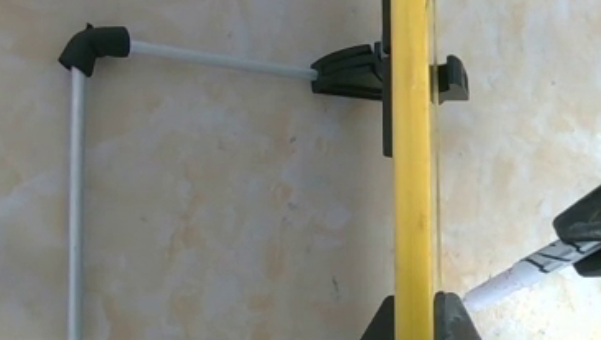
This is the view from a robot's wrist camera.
Input: What's the camera depth reading for the spot at (371,209)? I need it in inches.
Output: Roughly 12.7in.
Input: What's the camera depth reading for the spot at (488,12)? I need it in inches.
Output: Roughly 14.5in.
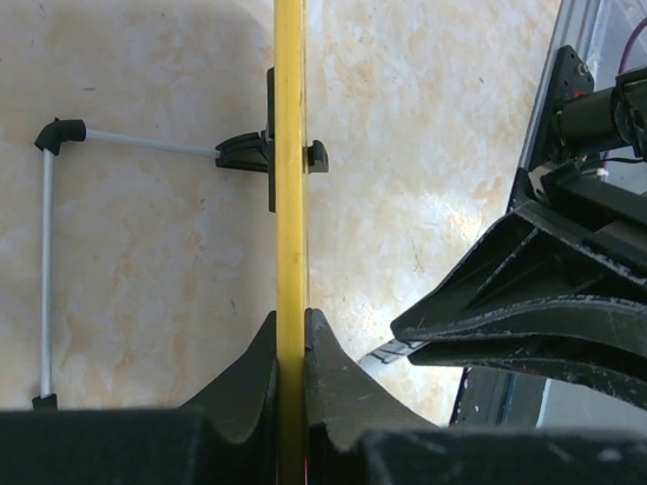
Input: What's the camera depth reading for the spot at (230,349)? I need it in inches.
Output: Roughly 12.0in.
Input: What's the camera depth reading for the spot at (489,94)? I need it in inches.
Output: Roughly 19.7in.
